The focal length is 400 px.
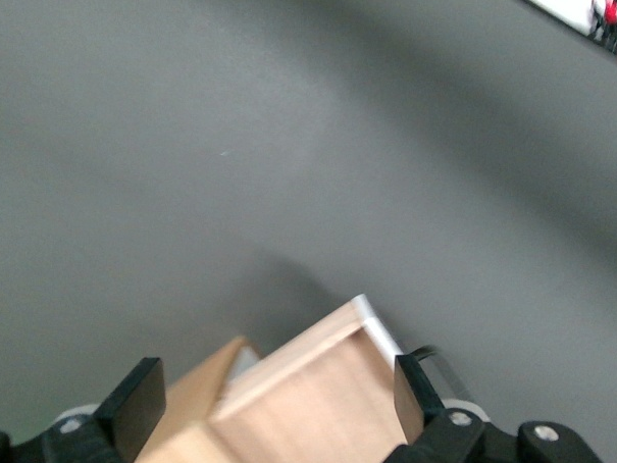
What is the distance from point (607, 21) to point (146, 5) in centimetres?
57.2

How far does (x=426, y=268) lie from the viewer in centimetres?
53.8

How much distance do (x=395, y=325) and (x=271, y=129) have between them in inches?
12.50

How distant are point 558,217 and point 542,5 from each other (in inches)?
10.38

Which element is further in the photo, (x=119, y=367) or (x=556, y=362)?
(x=119, y=367)

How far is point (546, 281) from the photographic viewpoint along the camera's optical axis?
531mm

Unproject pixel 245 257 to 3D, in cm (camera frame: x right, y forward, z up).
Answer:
(-8.8, 54.9, -3.6)

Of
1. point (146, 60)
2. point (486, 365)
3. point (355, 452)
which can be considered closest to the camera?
point (355, 452)

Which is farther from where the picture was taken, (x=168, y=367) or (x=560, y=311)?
(x=168, y=367)

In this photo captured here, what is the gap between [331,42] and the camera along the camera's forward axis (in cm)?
50.0

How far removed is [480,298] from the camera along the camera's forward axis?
0.540 m

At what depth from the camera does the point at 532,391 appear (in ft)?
1.823

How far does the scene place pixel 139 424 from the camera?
128mm

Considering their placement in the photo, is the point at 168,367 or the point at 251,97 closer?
the point at 251,97

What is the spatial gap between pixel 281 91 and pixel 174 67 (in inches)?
5.68

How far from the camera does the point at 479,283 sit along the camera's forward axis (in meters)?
0.537

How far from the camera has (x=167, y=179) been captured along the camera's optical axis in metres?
0.538

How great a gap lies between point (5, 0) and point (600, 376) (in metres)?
0.947

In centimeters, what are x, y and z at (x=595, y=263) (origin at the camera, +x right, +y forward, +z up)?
(38.1, 52.4, -4.3)

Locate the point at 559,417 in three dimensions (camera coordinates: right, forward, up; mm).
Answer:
(358, 560, -265)

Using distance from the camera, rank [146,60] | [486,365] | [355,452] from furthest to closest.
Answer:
1. [486,365]
2. [146,60]
3. [355,452]

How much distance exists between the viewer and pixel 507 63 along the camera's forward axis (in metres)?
0.492

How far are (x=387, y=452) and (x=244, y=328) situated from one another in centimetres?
24.4
